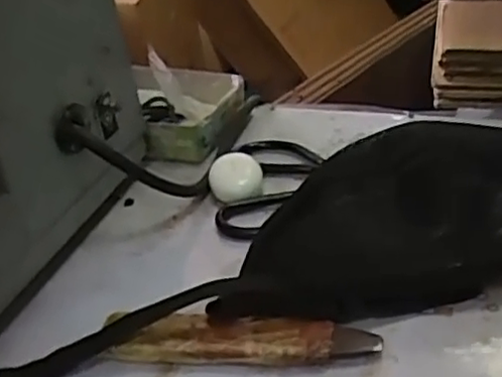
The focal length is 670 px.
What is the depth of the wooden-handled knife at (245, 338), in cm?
44.3
